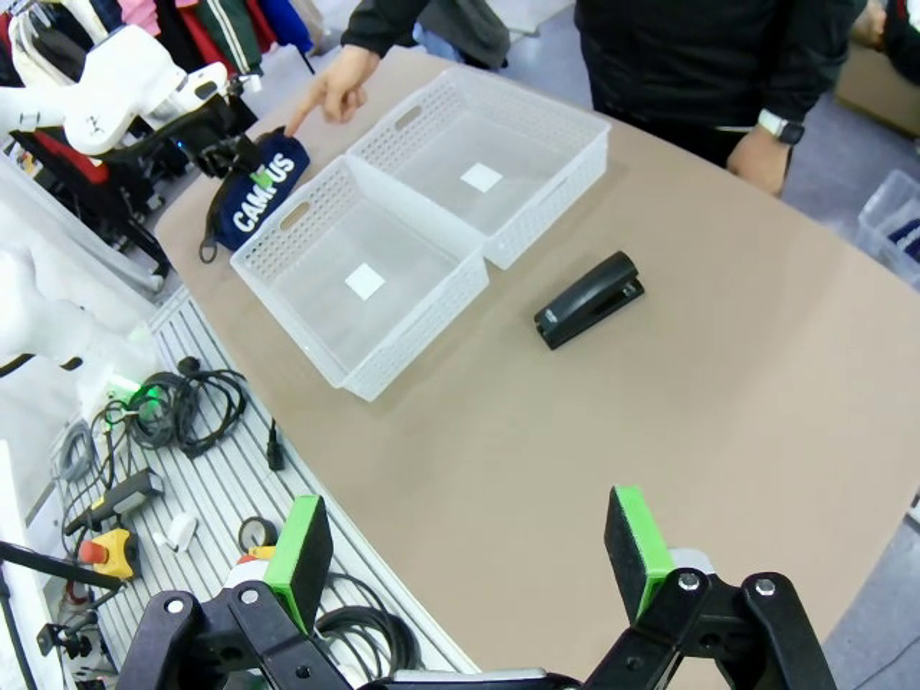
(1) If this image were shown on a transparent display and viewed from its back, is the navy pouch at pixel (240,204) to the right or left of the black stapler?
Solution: right
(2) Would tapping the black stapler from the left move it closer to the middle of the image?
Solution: no
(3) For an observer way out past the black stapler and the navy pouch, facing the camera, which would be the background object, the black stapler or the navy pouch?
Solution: the black stapler
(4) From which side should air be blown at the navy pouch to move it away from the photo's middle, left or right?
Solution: right
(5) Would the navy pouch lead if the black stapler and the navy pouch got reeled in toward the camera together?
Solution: no
